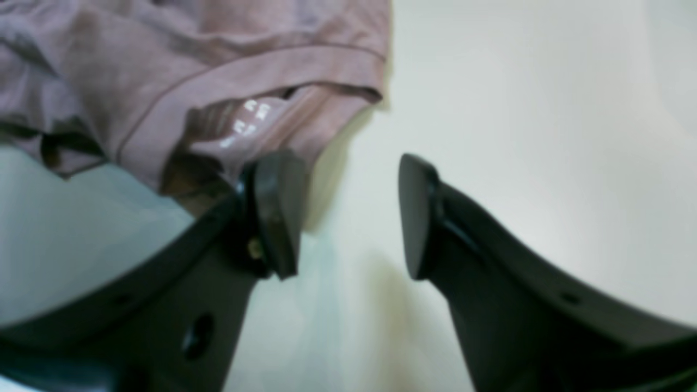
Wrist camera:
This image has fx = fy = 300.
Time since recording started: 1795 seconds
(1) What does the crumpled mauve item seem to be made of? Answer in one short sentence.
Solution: It seems to be made of soft fabric.
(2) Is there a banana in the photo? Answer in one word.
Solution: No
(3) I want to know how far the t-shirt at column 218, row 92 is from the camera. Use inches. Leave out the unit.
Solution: 5.8
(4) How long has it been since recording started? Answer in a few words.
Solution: 1795 seconds
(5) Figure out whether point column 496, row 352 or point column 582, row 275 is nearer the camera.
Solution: point column 496, row 352
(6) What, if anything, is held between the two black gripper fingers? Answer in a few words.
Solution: Nothing, the gripper is open
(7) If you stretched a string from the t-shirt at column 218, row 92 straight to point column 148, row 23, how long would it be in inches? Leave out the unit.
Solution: 1.9
